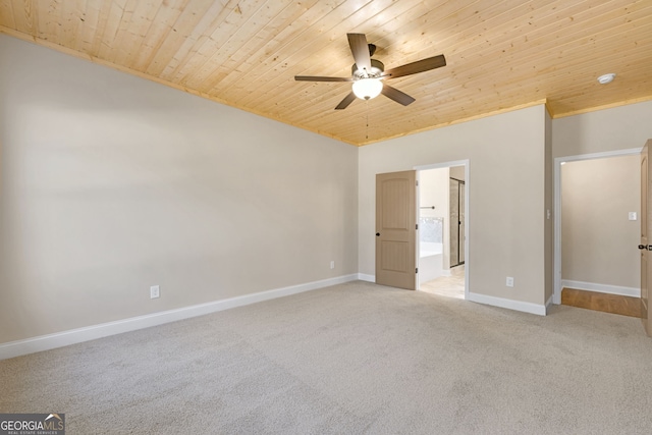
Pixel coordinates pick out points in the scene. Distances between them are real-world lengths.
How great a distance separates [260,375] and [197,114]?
9.77 ft

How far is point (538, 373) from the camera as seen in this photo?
2.22 metres

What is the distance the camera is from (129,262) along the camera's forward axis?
3012 millimetres

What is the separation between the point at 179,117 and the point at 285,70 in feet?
4.61

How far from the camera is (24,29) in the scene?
7.86 feet

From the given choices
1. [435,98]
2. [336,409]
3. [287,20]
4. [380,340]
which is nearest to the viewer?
[336,409]

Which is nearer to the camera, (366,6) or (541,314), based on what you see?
(366,6)

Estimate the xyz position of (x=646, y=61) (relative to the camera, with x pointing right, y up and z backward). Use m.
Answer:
(2.94, 1.43, -2.64)

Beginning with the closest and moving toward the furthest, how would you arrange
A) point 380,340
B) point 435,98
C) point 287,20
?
1. point 287,20
2. point 380,340
3. point 435,98

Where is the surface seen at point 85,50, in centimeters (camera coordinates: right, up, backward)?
(-225, 156, -269)

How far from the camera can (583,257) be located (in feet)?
15.8

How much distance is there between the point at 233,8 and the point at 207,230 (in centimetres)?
238

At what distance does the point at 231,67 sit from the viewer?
2.92 m

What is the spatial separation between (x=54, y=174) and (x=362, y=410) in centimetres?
323

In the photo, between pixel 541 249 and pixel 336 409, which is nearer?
pixel 336 409

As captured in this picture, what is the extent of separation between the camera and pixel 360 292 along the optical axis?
4.63 metres

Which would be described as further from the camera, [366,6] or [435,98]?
[435,98]

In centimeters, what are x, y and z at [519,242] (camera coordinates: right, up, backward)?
(253, -33, -377)

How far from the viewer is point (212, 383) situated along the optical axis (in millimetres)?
2088

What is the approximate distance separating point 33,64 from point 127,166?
1065mm

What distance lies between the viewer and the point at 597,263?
4.66 metres

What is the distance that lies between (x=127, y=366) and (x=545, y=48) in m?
4.36

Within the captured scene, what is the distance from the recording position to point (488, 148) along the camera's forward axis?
4023 millimetres
